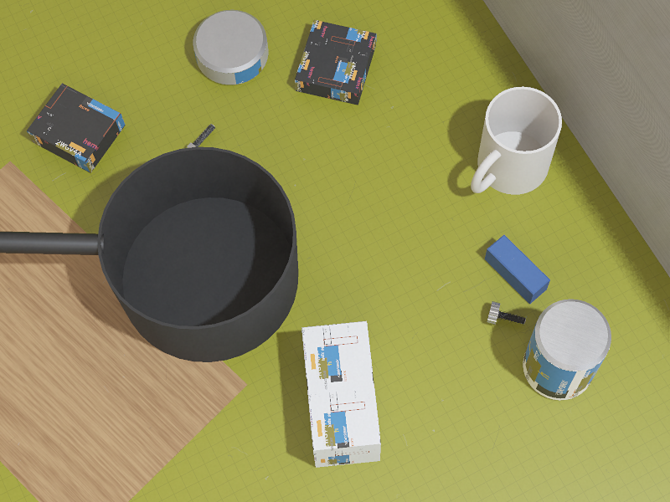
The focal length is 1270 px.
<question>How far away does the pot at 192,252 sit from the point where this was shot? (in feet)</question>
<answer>It's roughly 4.6 feet from the lens.</answer>
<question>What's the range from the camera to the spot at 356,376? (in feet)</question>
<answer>About 4.1 feet from the camera.</answer>
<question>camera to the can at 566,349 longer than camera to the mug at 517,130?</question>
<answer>no</answer>
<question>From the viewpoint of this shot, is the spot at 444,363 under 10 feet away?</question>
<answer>yes</answer>
